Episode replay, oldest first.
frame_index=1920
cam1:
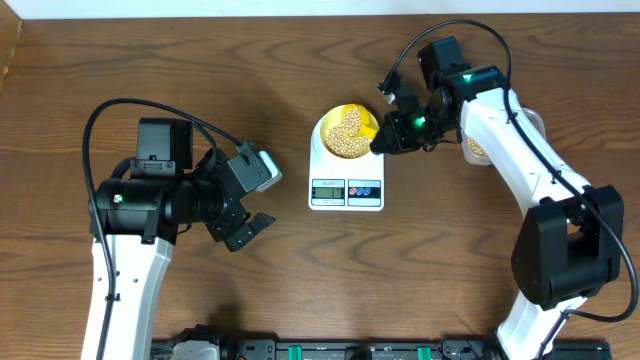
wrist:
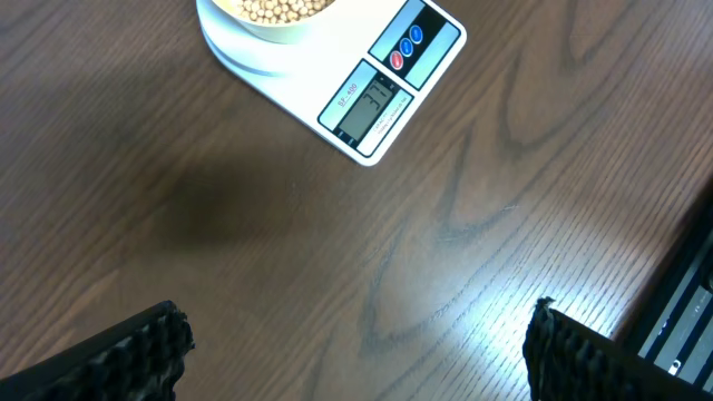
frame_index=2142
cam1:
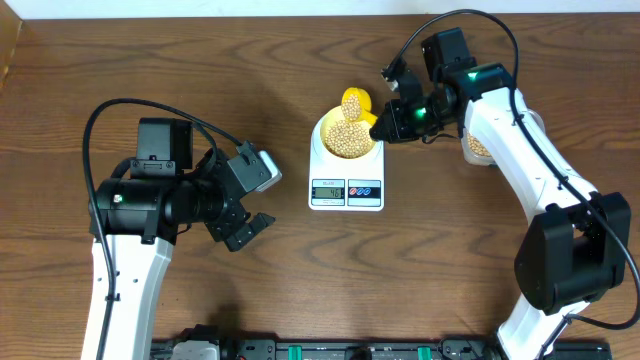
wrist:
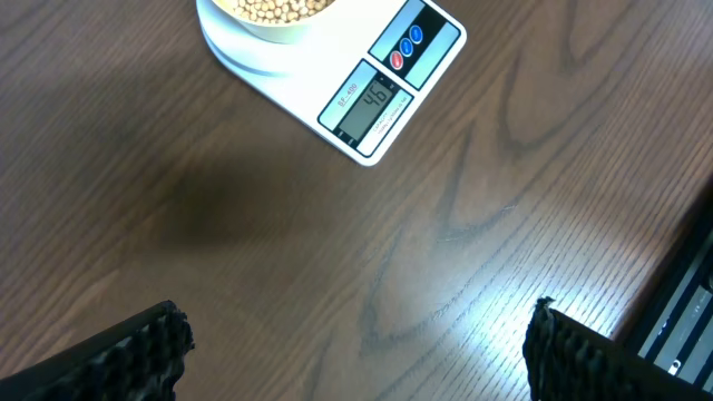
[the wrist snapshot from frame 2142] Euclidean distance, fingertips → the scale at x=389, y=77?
approximately 0.256 m
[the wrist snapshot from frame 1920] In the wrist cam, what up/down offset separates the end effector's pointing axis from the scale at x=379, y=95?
0.018 m up
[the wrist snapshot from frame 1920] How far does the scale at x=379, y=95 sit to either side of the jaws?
0.017 m to the right
